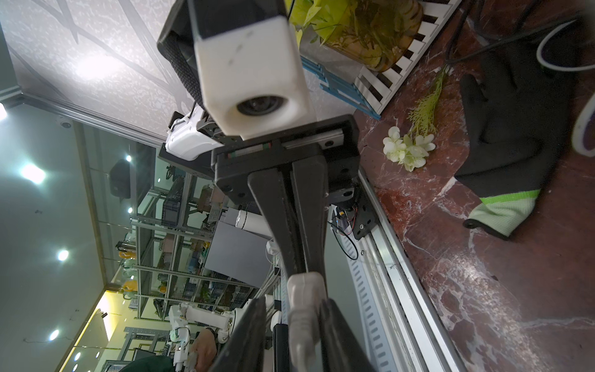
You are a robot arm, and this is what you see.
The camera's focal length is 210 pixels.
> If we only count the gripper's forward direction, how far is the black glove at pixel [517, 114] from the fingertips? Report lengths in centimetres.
~20.2 cm
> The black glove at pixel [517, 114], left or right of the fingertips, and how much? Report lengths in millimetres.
right by 272 mm
